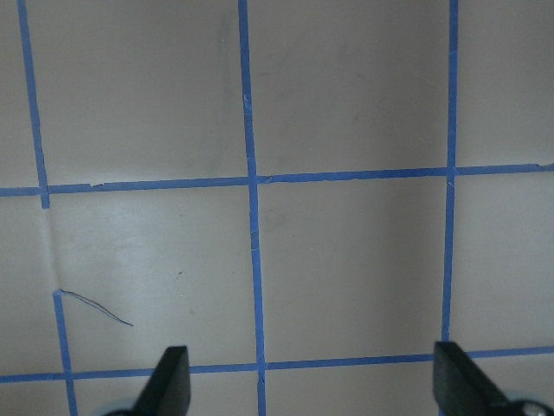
Work out how much the end effector should move sideways and vertically to point at the blue tape near (35, 133). A rough figure will do.
29 centimeters to the left, 11 centimeters up
Along the approach axis, how far is the blue tape near (35, 133) ahead of the jaws? A rough figure will do.
31 centimeters
